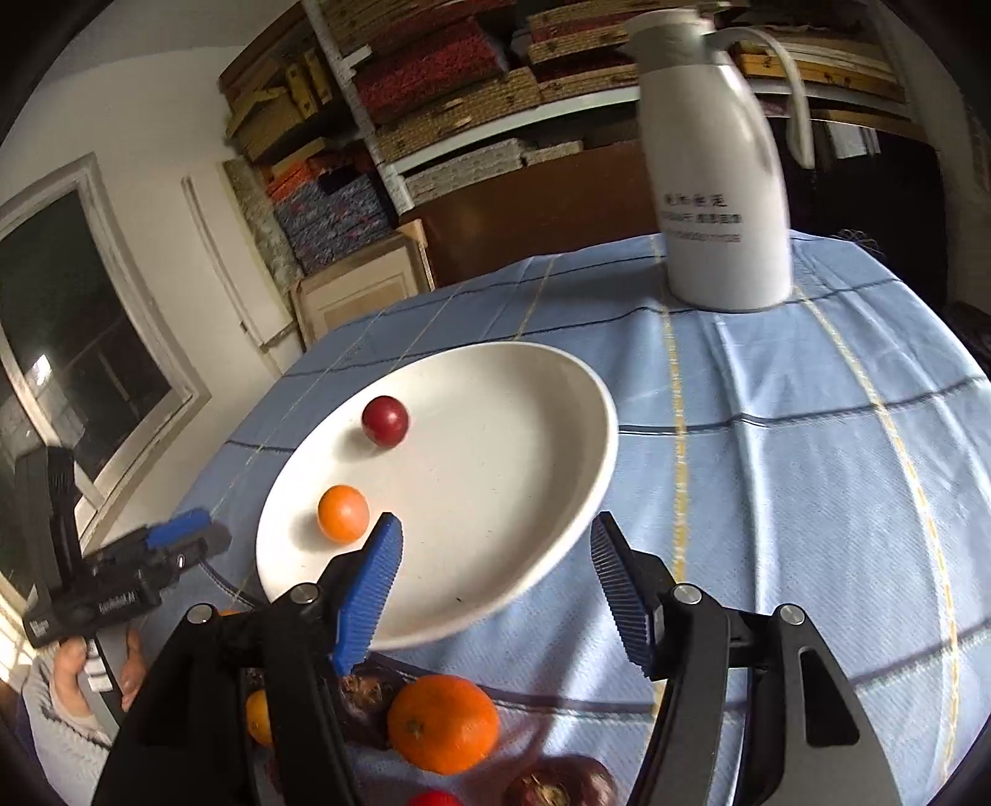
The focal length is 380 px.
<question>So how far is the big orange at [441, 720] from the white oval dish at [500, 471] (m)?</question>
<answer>0.159 metres</answer>
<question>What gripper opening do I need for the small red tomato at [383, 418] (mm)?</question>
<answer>Something like 39 millimetres.</answer>
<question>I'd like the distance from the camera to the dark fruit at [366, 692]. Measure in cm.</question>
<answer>I'd estimate 12.9 centimetres.</answer>
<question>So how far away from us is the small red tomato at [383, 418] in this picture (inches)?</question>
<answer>Close to 11.4 inches.</answer>
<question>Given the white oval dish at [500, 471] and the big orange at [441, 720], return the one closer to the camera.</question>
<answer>The big orange is the nearer one.</answer>
